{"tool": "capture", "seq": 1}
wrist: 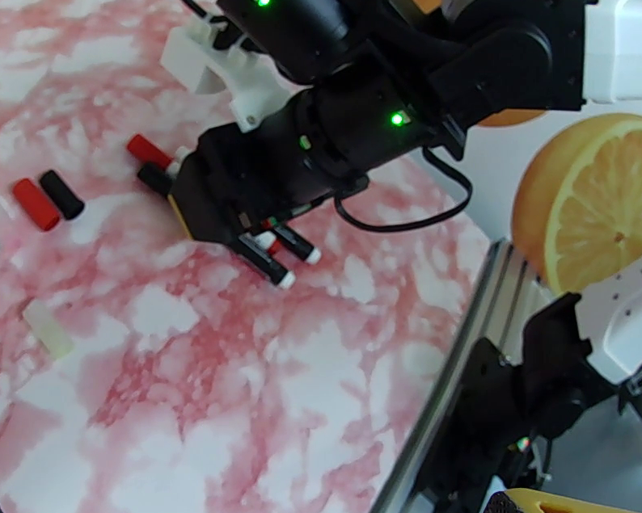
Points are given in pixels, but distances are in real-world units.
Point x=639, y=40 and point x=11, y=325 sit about 14.5 in from each other.
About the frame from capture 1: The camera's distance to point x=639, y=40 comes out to 8.0 in.
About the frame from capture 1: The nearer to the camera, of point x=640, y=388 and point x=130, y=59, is point x=130, y=59.
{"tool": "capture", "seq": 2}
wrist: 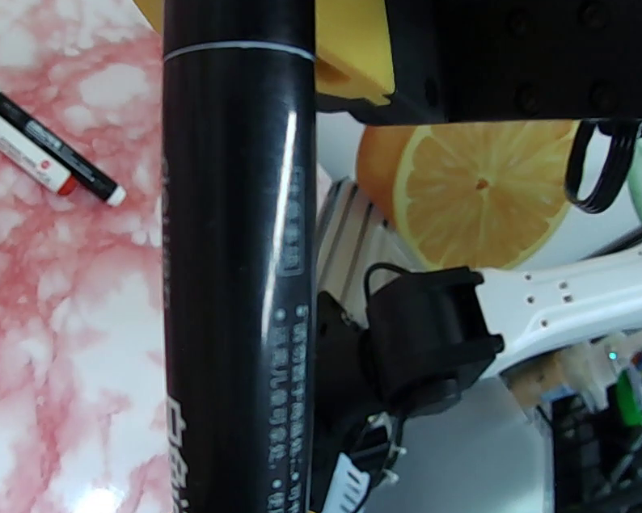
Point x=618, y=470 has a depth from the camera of 104.1 in.
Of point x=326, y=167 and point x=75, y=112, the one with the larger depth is point x=326, y=167.
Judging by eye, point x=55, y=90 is 13.9 in from the camera.
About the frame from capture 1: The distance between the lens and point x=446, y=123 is 10.2 in.
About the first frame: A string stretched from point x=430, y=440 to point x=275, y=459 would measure 5.9 in.
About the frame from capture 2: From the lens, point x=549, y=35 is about 3.6 in away.
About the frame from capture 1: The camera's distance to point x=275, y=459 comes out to 13.2 in.
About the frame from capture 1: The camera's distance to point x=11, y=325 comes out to 11.1 in.
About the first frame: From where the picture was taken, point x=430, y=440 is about 16.7 in away.
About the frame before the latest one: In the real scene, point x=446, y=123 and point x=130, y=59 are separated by 13.6 in, point to point.
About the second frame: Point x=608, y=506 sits 100.6 in from the camera.
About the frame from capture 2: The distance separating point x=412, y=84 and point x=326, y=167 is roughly 21.5 in.
